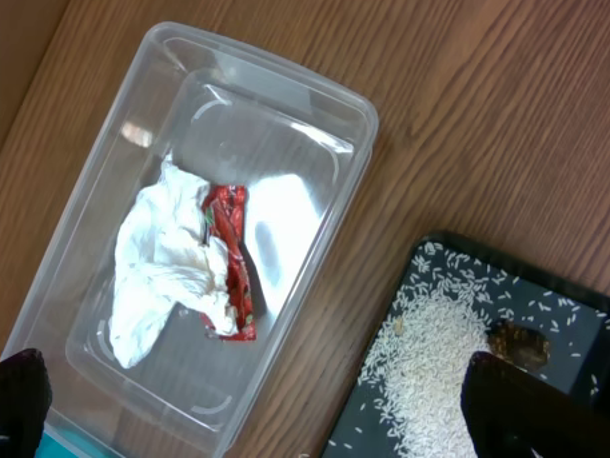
end effector tip to the red wrapper distance: 30 centimeters.
